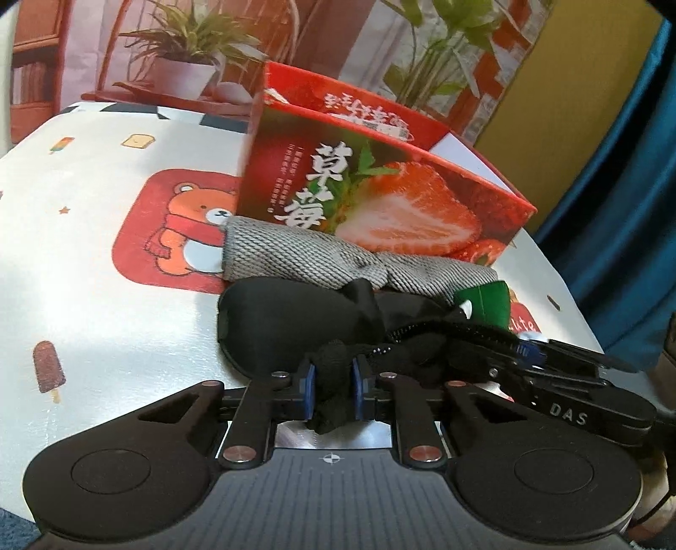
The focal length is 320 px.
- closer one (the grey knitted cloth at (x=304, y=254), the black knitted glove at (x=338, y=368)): the black knitted glove
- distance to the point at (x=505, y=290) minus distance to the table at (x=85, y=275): 83 millimeters
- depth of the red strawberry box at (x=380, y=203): 261 millimeters
